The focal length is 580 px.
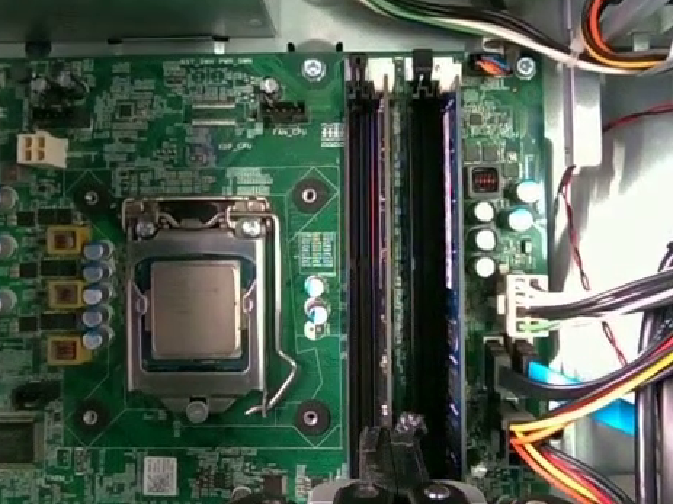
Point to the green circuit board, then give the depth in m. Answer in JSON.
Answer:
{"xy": [22, 263], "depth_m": 0.200}

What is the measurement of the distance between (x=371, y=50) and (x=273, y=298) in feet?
0.310

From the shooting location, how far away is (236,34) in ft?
0.664

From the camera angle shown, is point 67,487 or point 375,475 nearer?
point 375,475

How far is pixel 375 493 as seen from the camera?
0.346 feet

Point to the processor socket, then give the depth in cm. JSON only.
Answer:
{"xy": [195, 305], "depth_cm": 19.3}

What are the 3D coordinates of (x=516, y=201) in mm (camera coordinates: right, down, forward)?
(60, -17, 189)

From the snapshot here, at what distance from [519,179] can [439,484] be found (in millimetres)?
115

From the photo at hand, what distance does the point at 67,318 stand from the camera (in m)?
0.199

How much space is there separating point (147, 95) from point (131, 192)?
34 millimetres

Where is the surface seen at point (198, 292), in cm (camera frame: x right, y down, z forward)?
(-4.5, 1.3, 19.3)

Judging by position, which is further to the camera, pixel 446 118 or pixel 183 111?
pixel 183 111

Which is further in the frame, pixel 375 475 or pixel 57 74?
pixel 57 74

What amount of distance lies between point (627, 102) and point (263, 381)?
16.4 cm

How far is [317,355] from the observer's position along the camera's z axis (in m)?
0.197

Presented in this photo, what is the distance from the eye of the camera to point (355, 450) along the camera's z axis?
19.3 centimetres

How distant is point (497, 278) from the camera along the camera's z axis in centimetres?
18.9

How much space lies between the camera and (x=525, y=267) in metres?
0.192

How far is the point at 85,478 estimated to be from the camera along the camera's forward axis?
0.658 ft
